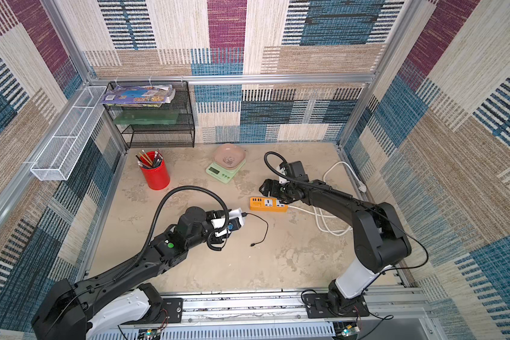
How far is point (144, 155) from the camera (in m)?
0.984
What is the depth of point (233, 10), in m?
0.771
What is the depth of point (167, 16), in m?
0.781
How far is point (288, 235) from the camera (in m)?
0.916
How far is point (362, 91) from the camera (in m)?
1.037
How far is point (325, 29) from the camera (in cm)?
82.8
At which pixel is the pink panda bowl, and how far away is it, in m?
(229, 156), 1.124 m
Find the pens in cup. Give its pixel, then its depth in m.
(148, 159), 0.997 m
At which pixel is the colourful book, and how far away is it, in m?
(144, 96), 0.831 m
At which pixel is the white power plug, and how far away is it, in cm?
(362, 187), 107.5 cm
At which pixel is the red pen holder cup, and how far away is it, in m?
(152, 165), 1.002 m
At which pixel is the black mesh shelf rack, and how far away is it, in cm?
(160, 113), 107.3 cm
